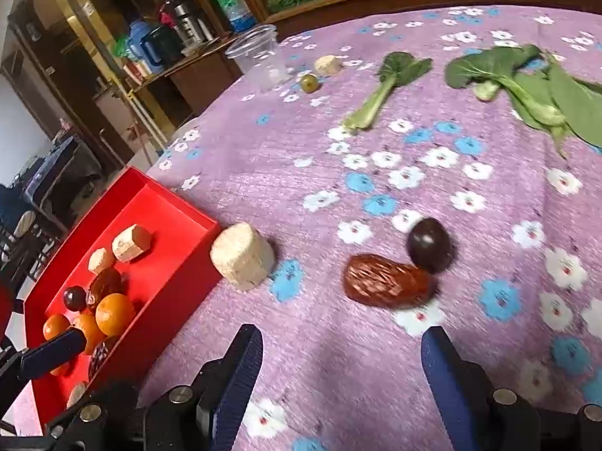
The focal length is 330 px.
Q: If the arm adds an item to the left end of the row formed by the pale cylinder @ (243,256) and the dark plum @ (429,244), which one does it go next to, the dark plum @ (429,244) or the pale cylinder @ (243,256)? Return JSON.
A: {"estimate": "the pale cylinder"}
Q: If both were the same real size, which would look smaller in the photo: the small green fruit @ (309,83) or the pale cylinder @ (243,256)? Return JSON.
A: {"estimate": "the small green fruit"}
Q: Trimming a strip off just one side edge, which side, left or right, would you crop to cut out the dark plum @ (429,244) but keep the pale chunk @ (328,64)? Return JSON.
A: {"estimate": "right"}
